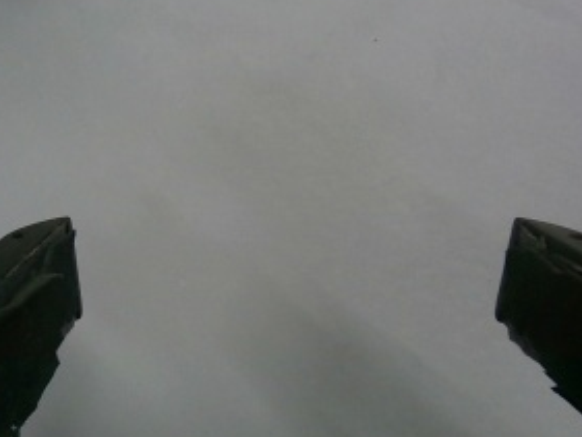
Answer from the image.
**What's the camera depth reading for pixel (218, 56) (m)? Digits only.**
0.186

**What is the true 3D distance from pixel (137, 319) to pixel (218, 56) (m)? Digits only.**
0.113

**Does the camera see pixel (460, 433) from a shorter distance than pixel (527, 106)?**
yes

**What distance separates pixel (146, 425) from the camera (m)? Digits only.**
0.122

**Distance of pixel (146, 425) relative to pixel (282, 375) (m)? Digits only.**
0.041

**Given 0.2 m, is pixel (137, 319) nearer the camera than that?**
yes

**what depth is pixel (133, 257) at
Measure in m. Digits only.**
0.144

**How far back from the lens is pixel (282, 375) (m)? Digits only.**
0.131

